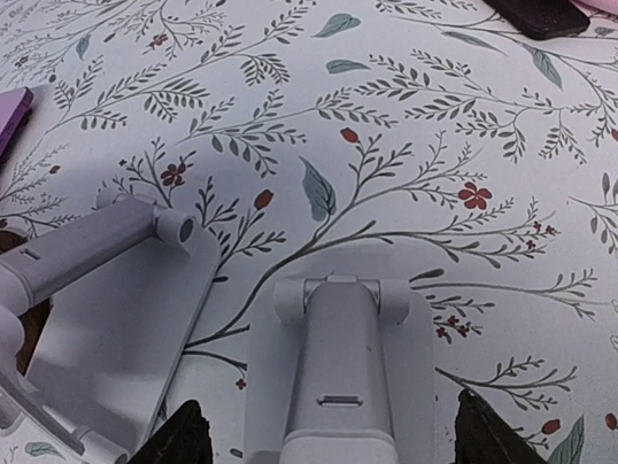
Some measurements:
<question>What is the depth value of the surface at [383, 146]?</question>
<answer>17.4 cm or so.</answer>
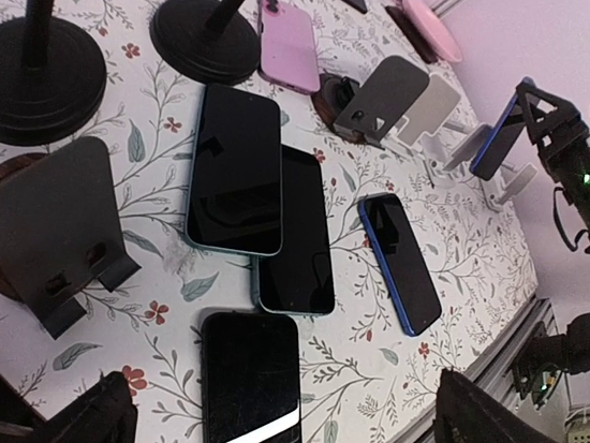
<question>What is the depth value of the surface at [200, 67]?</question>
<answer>28.2 cm or so.</answer>
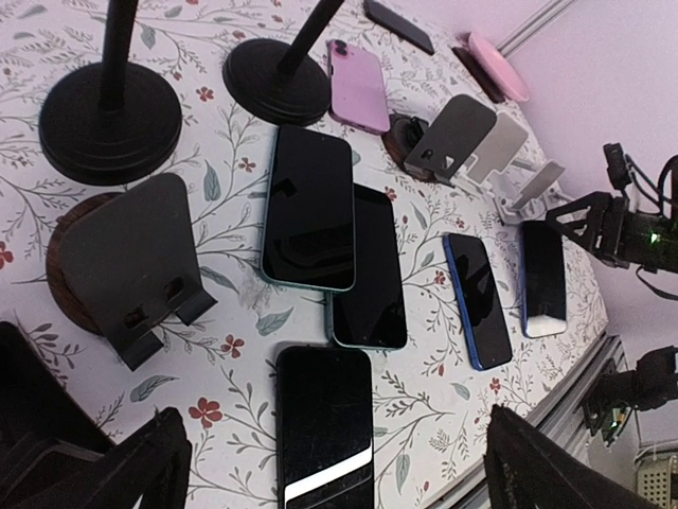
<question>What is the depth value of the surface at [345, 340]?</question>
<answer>25.2 cm or so.</answer>
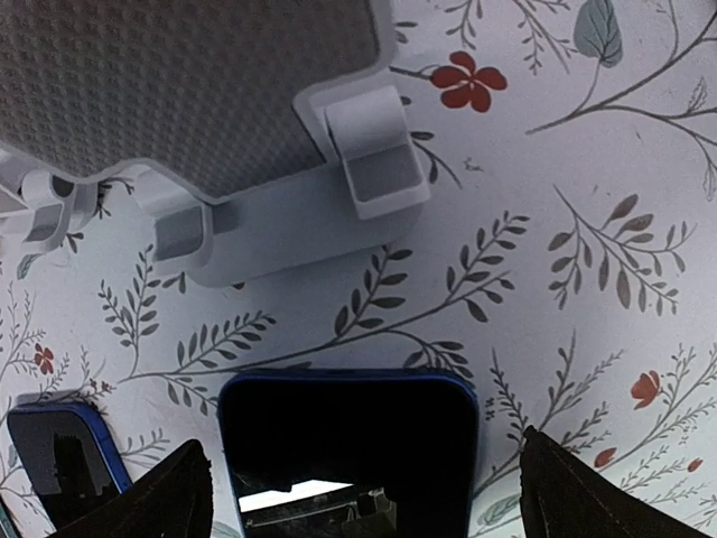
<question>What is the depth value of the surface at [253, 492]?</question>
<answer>10.3 cm or so.</answer>
